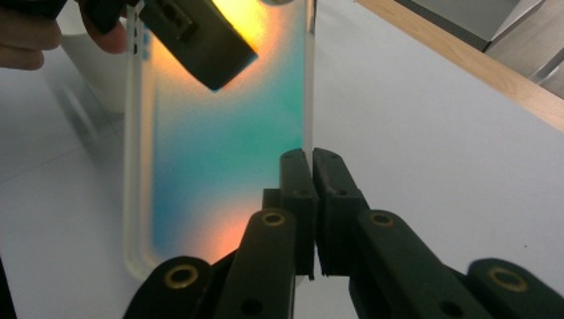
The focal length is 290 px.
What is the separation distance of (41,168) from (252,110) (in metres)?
0.250

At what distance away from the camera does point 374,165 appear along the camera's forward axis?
10.98 inches

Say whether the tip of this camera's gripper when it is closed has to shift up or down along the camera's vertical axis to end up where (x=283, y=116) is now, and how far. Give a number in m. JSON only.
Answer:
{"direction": "up", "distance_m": 0.021}

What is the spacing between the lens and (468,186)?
0.274 m

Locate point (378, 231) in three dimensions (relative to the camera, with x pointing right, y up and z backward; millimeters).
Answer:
(22, -16, -65)

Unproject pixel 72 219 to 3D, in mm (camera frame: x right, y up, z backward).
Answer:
(-166, -48, -228)

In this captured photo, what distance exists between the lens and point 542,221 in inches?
10.20

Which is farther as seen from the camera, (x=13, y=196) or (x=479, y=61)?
(x=479, y=61)

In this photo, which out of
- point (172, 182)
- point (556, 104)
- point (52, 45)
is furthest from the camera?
point (556, 104)

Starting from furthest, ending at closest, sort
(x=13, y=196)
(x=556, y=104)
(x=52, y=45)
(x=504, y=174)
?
(x=556, y=104) → (x=504, y=174) → (x=13, y=196) → (x=52, y=45)

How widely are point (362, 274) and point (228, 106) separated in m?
0.069

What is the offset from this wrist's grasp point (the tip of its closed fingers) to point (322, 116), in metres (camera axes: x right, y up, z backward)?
(0.035, 0.052, -0.197)

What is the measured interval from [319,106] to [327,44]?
0.116 m

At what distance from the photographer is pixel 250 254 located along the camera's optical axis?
5.6 centimetres

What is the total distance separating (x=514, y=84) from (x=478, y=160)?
0.193 m

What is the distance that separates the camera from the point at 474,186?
0.900ft

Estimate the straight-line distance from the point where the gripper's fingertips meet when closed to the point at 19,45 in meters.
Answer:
0.155

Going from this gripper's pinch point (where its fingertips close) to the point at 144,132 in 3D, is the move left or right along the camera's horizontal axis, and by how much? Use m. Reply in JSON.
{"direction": "left", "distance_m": 0.058}

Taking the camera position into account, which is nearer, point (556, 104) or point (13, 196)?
point (13, 196)

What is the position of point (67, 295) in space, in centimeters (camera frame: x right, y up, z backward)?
(-14.9, -9.5, -19.9)

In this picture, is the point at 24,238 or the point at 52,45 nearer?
the point at 52,45

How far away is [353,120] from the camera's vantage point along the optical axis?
0.310 meters

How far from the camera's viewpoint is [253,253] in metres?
0.057

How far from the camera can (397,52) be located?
15.15 inches

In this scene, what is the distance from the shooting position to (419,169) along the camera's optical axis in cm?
28.0

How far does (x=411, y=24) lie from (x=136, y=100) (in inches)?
19.22
